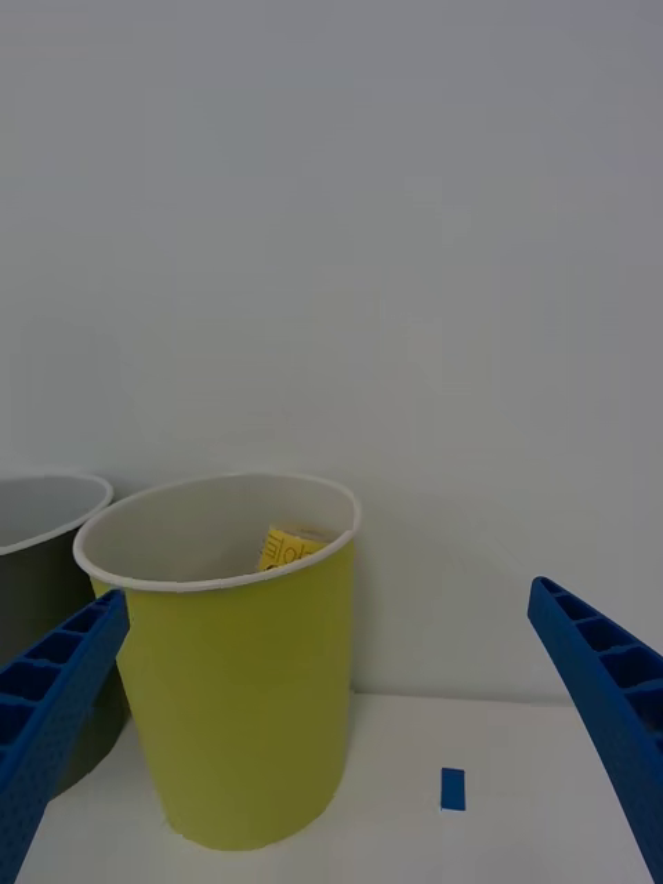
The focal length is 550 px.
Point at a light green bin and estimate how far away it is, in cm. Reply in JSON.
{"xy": [236, 689], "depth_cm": 33.5}
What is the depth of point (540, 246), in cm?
39.3
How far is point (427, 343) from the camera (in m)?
0.427
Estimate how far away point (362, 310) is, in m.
0.427
